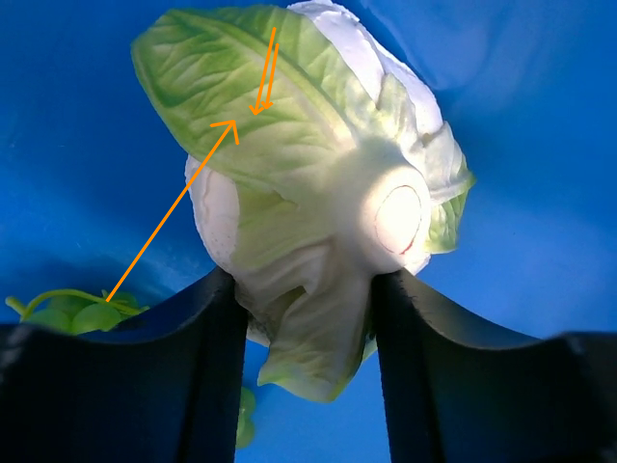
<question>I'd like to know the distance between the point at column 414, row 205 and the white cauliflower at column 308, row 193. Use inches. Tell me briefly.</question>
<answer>Around 1.3 inches, point to point.</answer>
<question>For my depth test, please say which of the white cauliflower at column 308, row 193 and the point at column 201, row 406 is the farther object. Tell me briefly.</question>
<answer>I'd go with the white cauliflower at column 308, row 193.</answer>
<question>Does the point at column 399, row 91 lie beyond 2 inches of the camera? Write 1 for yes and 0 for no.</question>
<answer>1</answer>
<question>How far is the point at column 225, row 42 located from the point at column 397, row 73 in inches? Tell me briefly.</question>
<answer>approx 2.5 inches</answer>
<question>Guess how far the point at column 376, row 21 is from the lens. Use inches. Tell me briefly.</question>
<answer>Estimated at 5.8 inches.</answer>
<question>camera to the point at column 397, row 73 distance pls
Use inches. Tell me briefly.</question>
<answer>Somewhere near 5.3 inches.</answer>
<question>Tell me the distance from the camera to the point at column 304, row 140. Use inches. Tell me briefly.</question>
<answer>Maybe 4.1 inches.</answer>
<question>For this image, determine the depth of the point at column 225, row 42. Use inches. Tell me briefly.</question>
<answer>4.1 inches from the camera.</answer>
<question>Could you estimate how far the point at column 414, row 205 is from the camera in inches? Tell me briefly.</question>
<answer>Roughly 4.5 inches from the viewpoint.</answer>
